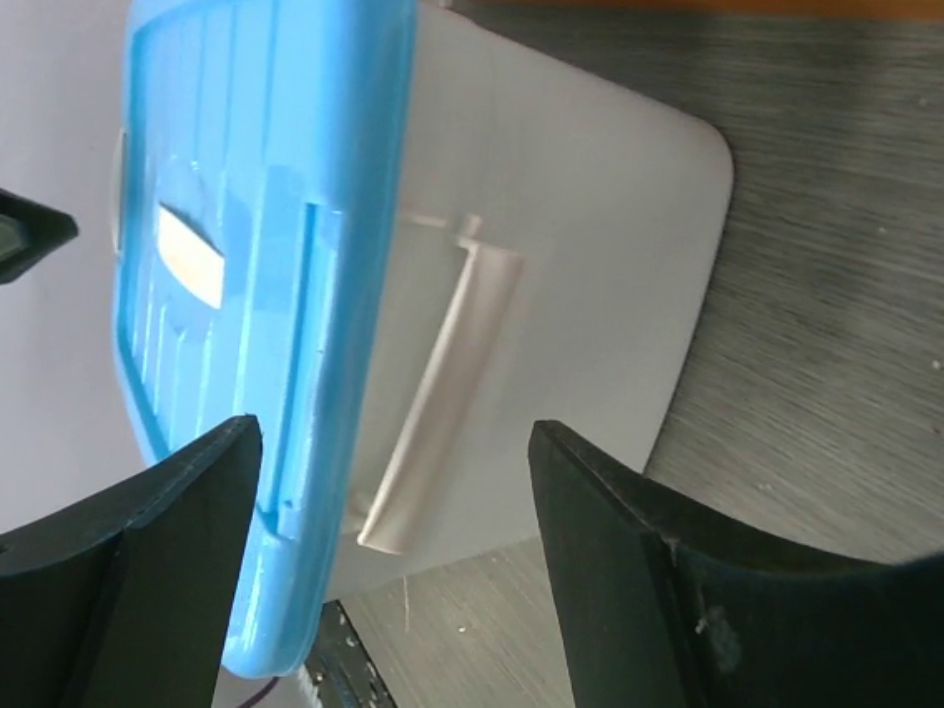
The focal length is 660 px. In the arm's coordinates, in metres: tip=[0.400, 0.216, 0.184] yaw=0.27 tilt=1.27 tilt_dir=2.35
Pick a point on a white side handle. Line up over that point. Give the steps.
White side handle: at (487, 280)
Spot straight below the gripper: (786, 427)
Offset right in the picture ≈ -0.012 m
Offset up in the picture ≈ 0.043 m
Picture right, in the arm's axes = (cos(yaw), sin(yaw)) = (cos(0.27), sin(0.27)) = (0.964, 0.267)
Picture up, in the arm's axes = (-sin(yaw), cos(yaw)) = (-0.267, 0.964)
Move = offset right * picture right + offset up * picture up = -0.012 * (0.964, 0.267) + 0.043 * (-0.267, 0.964) = (-0.023, 0.038) m
New position = tip + move = (0.400, 0.216) + (-0.023, 0.038) = (0.377, 0.254) m
Distance to move = sqrt((-0.023)^2 + 0.038^2) = 0.044 m
Lined up before the move (within 0.02 m)? 0.044 >= 0.02, so no
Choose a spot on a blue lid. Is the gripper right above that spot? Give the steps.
Blue lid: at (270, 55)
Spot straight below the gripper: (786, 427)
Offset right in the picture ≈ -0.040 m
Offset up in the picture ≈ 0.107 m
Picture right, in the arm's axes = (cos(yaw), sin(yaw)) = (cos(0.27), sin(0.27)) = (0.964, 0.267)
Picture up, in the arm's axes = (-sin(yaw), cos(yaw)) = (-0.267, 0.964)
Move = offset right * picture right + offset up * picture up = -0.040 * (0.964, 0.267) + 0.107 * (-0.267, 0.964) = (-0.067, 0.092) m
New position = tip + move = (0.400, 0.216) + (-0.067, 0.092) = (0.333, 0.308) m
Distance to move = sqrt((-0.067)^2 + 0.092^2) = 0.114 m
Lined up (within 0.02 m)? 0.114 >= 0.02, so no
